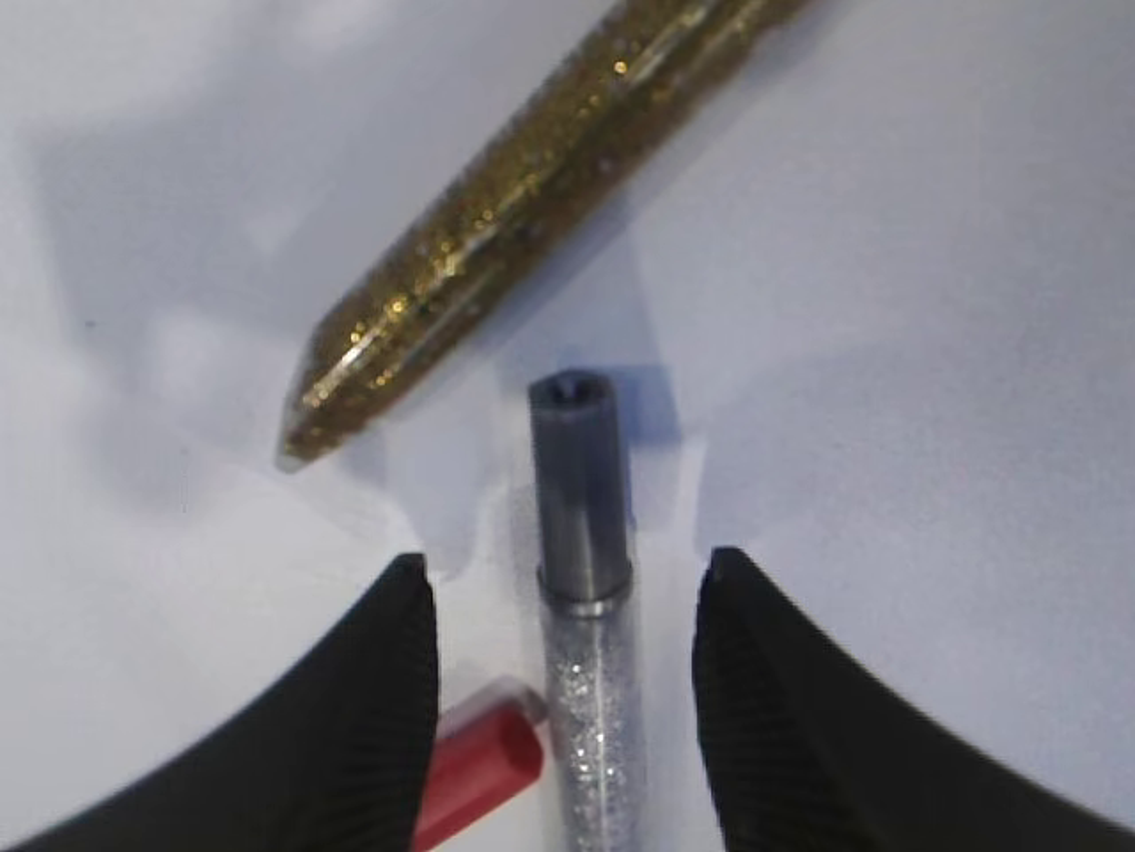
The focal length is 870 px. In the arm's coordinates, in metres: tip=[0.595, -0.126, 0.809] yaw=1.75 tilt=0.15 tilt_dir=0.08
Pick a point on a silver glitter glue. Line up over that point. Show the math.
Silver glitter glue: pixel (586, 586)
Spot straight below the gripper: (563, 576)
Error right in the image ~ 0.003 m
Error up in the image ~ 0.000 m
Image right, in the arm's axes = (cos(yaw), sin(yaw)) = (cos(1.75), sin(1.75)) = (-0.178, 0.984)
Image up, in the arm's axes = (-sin(yaw), cos(yaw)) = (-0.984, -0.178)
Move = error right * image right + error up * image up = 0.003 * (-0.178, 0.984) + 0.000 * (-0.984, -0.178) = (-0.001, 0.003) m
New position = tip + move = (0.595, -0.126) + (-0.001, 0.003) = (0.594, -0.123) m
Length of the move = sqrt((-0.001)**2 + 0.003**2) = 0.003 m
Lined up before the move (within 0.02 m)? 0.003 < 0.02, so yes
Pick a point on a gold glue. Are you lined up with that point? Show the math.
Gold glue: pixel (513, 197)
Spot straight below the gripper: (563, 576)
Error right in the image ~ -0.006 m
Error up in the image ~ 0.053 m
Image right, in the arm's axes = (cos(yaw), sin(yaw)) = (cos(1.75), sin(1.75)) = (-0.178, 0.984)
Image up, in the arm's axes = (-sin(yaw), cos(yaw)) = (-0.984, -0.178)
Move = error right * image right + error up * image up = -0.006 * (-0.178, 0.984) + 0.053 * (-0.984, -0.178) = (-0.051, -0.015) m
New position = tip + move = (0.595, -0.126) + (-0.051, -0.015) = (0.544, -0.141) m
Length of the move = sqrt((-0.051)**2 + (-0.015)**2) = 0.053 m
Lined up (within 0.02 m)? 0.053 >= 0.02, so no
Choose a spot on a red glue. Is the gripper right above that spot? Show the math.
Red glue: pixel (474, 771)
Spot straight below the gripper: (563, 576)
Error right in the image ~ -0.013 m
Error up in the image ~ -0.040 m
Image right, in the arm's axes = (cos(yaw), sin(yaw)) = (cos(1.75), sin(1.75)) = (-0.178, 0.984)
Image up, in the arm's axes = (-sin(yaw), cos(yaw)) = (-0.984, -0.178)
Move = error right * image right + error up * image up = -0.013 * (-0.178, 0.984) + (-0.040) * (-0.984, -0.178) = (0.042, -0.006) m
New position = tip + move = (0.595, -0.126) + (0.042, -0.006) = (0.637, -0.132) m
Length of the move = sqrt(0.042**2 + (-0.006)**2) = 0.042 m
Lined up (within 0.02 m)? 0.042 >= 0.02, so no
